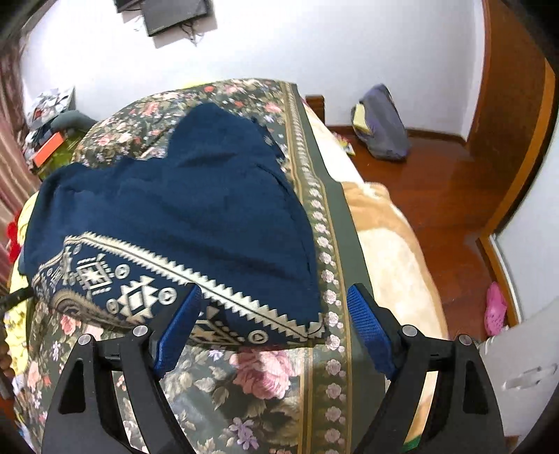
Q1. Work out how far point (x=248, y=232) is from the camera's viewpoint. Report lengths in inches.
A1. Somewhere near 5.7 inches.

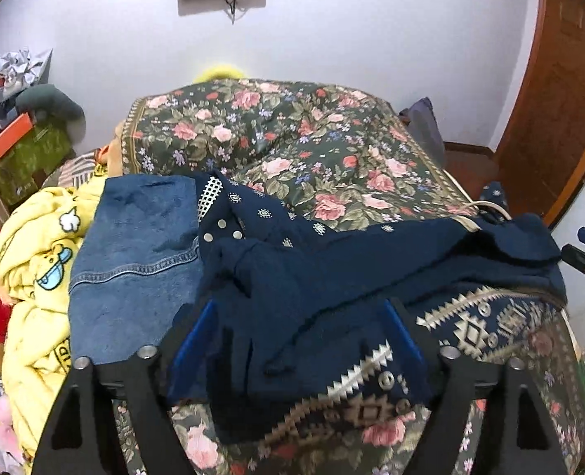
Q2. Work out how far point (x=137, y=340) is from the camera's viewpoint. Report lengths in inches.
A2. Somewhere near 6.8 inches.

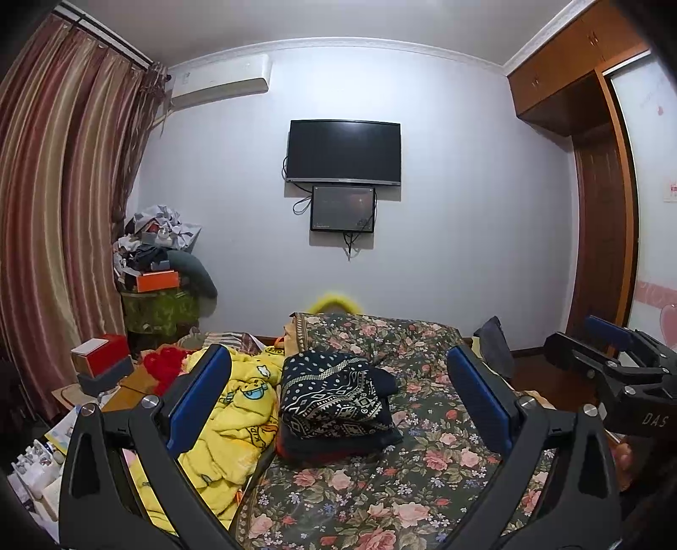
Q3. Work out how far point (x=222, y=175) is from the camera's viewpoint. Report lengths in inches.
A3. Somewhere near 63.2 inches.

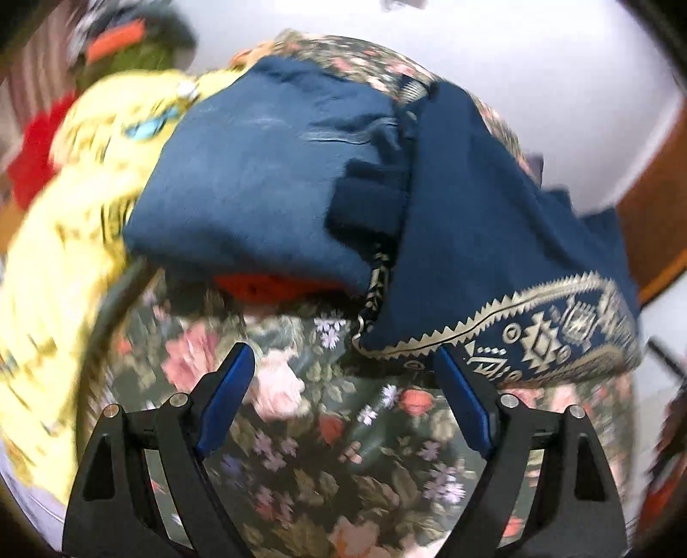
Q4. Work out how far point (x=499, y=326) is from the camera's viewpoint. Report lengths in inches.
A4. Somewhere near 5.1 inches.

